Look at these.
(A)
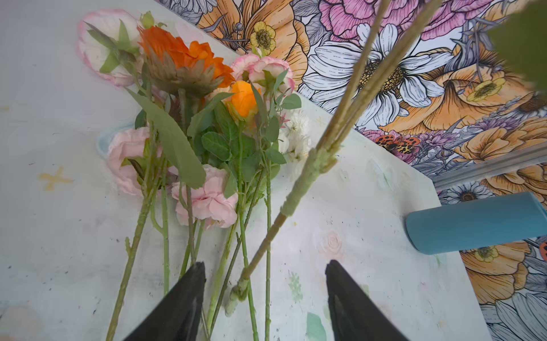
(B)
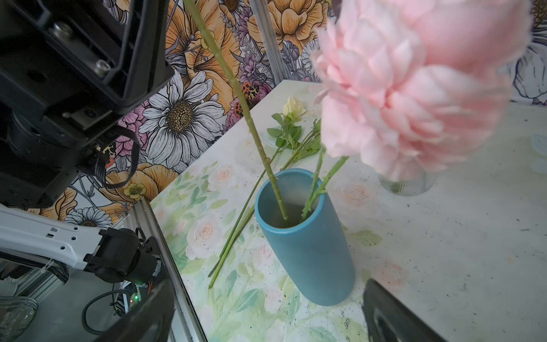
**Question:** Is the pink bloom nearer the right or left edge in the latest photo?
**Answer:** right

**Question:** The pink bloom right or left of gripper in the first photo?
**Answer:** left

